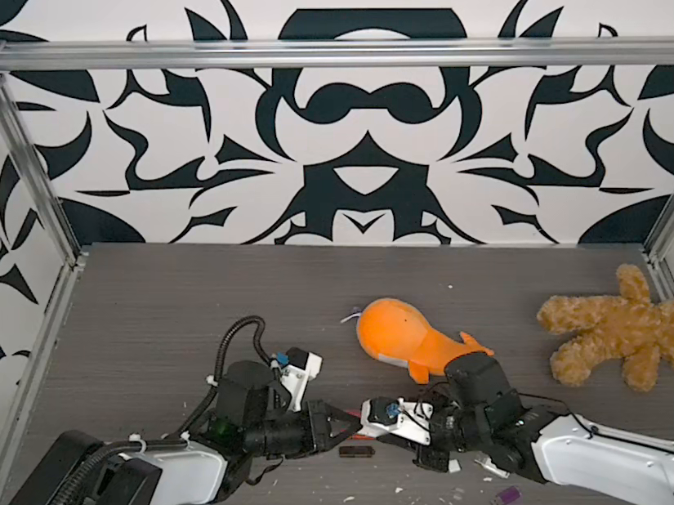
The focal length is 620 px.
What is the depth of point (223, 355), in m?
0.729
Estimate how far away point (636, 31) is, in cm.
93.8
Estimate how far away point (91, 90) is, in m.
0.999
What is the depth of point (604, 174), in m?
1.145
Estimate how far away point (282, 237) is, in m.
1.252
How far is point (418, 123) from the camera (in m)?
1.057
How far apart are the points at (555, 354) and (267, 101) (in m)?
0.627
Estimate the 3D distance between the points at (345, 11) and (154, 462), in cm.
69.0
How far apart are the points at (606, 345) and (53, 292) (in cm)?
102.6
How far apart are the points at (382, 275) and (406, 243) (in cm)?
8.2
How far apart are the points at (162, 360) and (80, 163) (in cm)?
56.8
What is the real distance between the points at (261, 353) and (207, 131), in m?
0.446
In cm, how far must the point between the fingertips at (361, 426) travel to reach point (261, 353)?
17.7
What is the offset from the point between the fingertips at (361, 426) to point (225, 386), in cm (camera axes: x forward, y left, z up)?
-15.1, 16.6, 7.4
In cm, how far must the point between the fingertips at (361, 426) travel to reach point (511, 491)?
24.9
